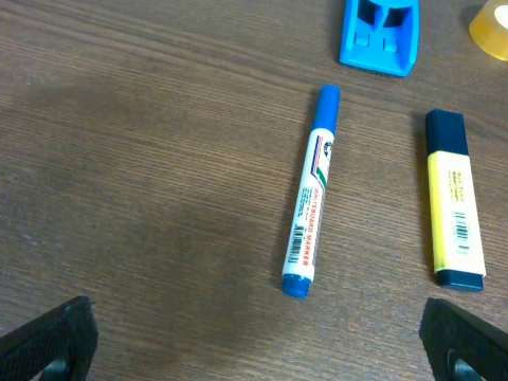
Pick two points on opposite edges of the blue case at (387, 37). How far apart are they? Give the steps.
True span ≈ 5.5 cm
Edge pixels: (342, 34), (418, 39)
Span in the image = √((418 - 342)² + (39 - 34)²) = 76 px
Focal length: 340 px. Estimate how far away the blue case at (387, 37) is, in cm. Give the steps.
Depth = focal length · true span / span in the image = 340 · 5.5 / 76 = 24.6 cm
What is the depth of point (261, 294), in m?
0.18
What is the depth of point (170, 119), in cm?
22.0
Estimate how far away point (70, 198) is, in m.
0.19
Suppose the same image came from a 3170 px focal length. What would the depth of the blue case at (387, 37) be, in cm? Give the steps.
Depth = focal length · true span / span in the image = 3170 · 5.5 / 76 = 229.4 cm
